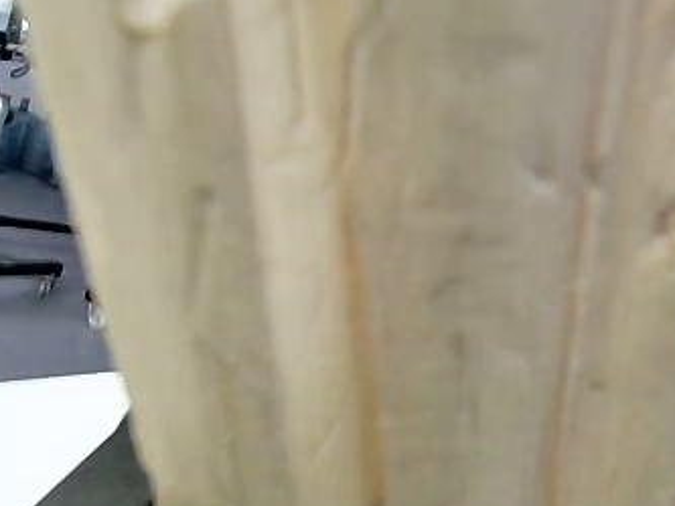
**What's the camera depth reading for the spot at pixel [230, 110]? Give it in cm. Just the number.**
4.7

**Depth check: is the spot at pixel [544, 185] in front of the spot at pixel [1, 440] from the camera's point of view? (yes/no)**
Yes

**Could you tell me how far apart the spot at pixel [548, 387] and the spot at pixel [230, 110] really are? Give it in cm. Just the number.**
3.2

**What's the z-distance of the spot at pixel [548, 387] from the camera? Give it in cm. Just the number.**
4.7

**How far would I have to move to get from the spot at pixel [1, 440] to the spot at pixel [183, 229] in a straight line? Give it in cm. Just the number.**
45.5

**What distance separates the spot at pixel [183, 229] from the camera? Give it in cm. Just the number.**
5.0

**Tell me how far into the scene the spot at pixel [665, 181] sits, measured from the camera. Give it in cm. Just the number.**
4.3

